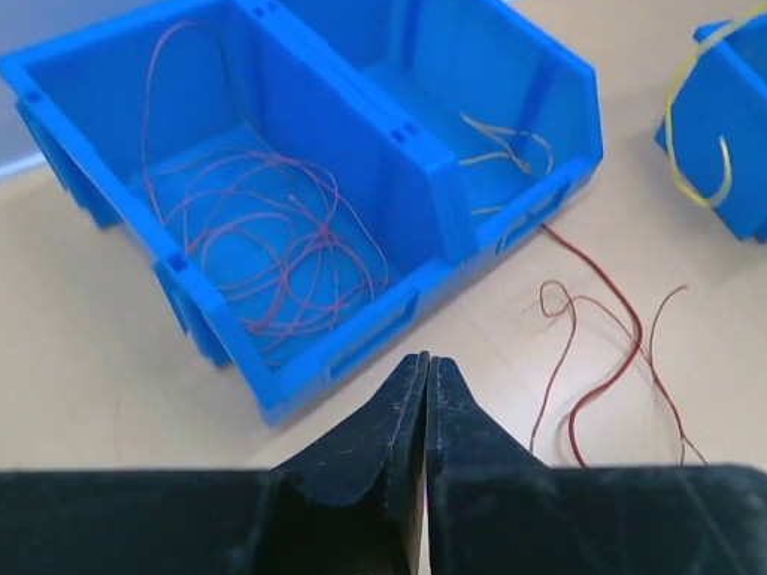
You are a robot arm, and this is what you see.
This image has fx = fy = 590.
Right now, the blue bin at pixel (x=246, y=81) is 0.35 metres from the gripper tips.
